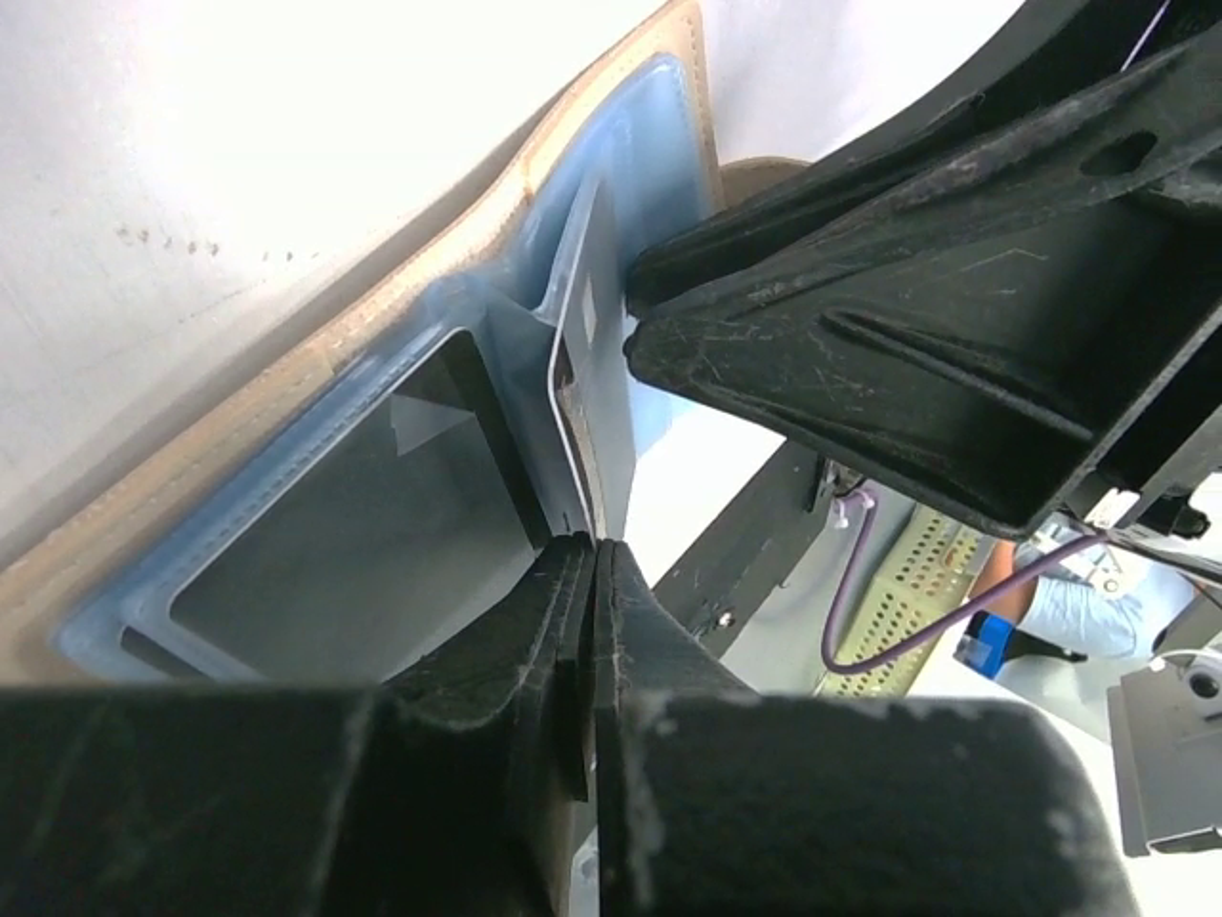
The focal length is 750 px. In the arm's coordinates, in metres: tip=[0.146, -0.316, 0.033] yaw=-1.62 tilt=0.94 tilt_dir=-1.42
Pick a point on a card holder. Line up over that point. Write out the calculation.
Card holder: pixel (489, 425)
Where the gripper would land: (536, 512)
Error right in the picture ≈ -0.007 m
Error up in the picture ≈ 0.027 m
Picture right, in the arm's axes = (cos(yaw), sin(yaw)) = (cos(-1.62), sin(-1.62)) = (-0.049, -0.999)
Picture up, in the arm's axes = (-sin(yaw), cos(yaw)) = (0.999, -0.049)
Move = error right × picture right + error up × picture up = -0.007 × (-0.049, -0.999) + 0.027 × (0.999, -0.049) = (0.027, 0.006) m
Goal = tip + move = (0.146, -0.316) + (0.027, 0.006) = (0.173, -0.310) m
Length of the move = √(0.027² + 0.006²) = 0.028 m
Lined up to begin with (within 0.02 m)? 0.028 ≥ 0.02, so no
